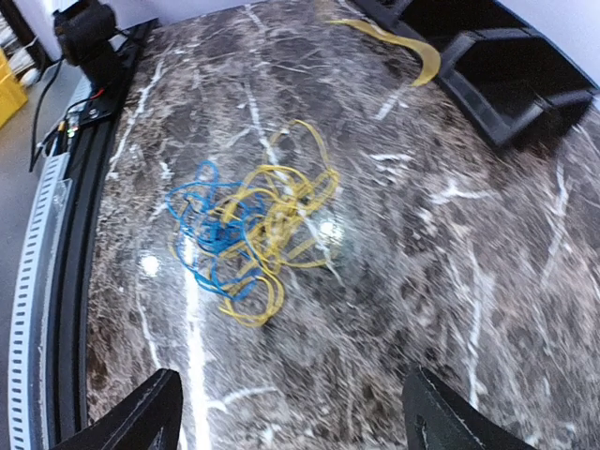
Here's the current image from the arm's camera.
Of the spot at pixel (548, 129) and the spot at pixel (451, 342), the shallower in depth is the spot at pixel (451, 342).
The depth of the spot at pixel (280, 368) is 0.23m.
Comparing the spot at pixel (422, 326) with the spot at pixel (32, 112), the nearer to the camera is the spot at pixel (422, 326).
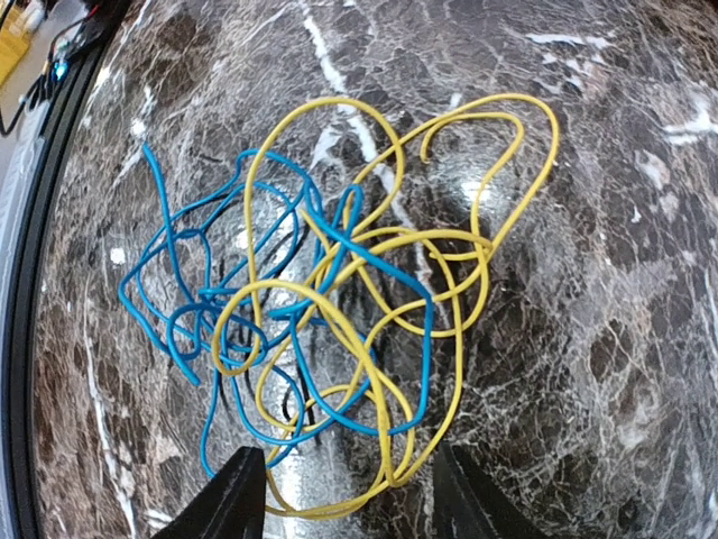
Of the spot at pixel (106, 62) and the spot at pixel (484, 148), the shallower in depth is the spot at pixel (484, 148).
The depth of the spot at pixel (406, 138) is 0.14m.
Comparing the spot at pixel (530, 69) with the spot at pixel (527, 446), the nearer to the camera is the spot at pixel (527, 446).
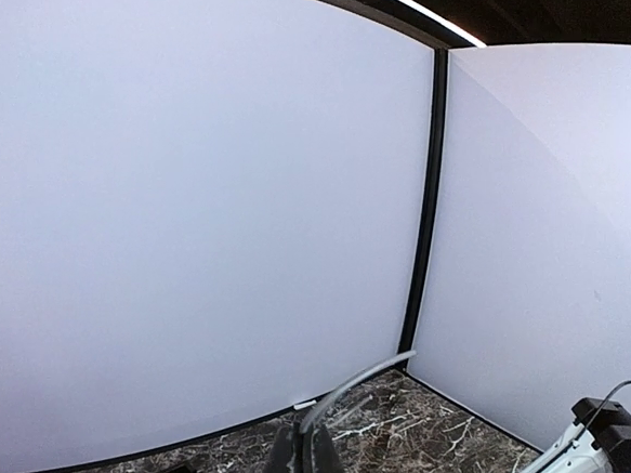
Of the spot at pixel (163, 300) and the spot at pixel (81, 192), the shallower in depth is the spot at pixel (81, 192).
The depth of the spot at pixel (51, 62) is 0.42m.
Comparing the spot at pixel (525, 48) with the spot at pixel (503, 15), the nearer to the camera is the spot at pixel (525, 48).
